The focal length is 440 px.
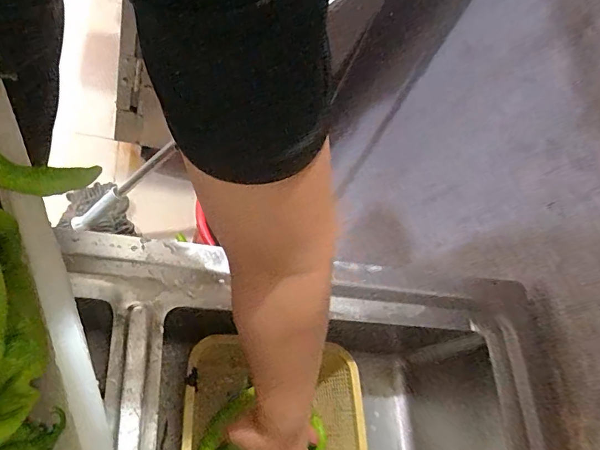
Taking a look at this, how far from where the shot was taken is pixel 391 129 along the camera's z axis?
1.072m

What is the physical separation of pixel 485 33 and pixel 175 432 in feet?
2.776

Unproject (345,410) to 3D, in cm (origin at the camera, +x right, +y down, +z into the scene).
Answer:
(5.4, 23.9, 57.1)

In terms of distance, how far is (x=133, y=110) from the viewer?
44.15 inches

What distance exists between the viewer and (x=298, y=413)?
42.2cm

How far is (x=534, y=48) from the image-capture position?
2.526 feet

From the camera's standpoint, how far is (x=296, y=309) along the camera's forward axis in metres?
0.349

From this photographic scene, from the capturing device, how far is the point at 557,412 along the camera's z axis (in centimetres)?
57.5

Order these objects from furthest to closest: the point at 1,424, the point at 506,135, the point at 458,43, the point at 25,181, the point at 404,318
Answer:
the point at 458,43, the point at 506,135, the point at 404,318, the point at 25,181, the point at 1,424

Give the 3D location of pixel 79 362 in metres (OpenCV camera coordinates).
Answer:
(-0.141, 0.088, 0.258)

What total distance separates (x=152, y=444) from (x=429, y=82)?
2.890ft

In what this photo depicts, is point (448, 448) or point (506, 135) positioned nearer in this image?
point (448, 448)

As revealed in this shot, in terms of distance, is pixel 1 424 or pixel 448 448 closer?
pixel 1 424

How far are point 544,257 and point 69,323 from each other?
0.594 meters

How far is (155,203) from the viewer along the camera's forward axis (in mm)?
1328

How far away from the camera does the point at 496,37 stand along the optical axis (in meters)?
0.859

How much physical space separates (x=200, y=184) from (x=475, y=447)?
51.8 centimetres

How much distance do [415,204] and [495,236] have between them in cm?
23.4

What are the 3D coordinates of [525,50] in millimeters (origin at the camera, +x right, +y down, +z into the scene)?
(337, -267, 782)

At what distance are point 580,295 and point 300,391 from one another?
38.3 cm

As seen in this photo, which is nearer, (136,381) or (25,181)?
(25,181)

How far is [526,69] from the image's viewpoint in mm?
762

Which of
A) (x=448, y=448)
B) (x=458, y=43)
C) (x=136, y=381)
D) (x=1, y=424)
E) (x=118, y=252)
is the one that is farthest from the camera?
(x=458, y=43)
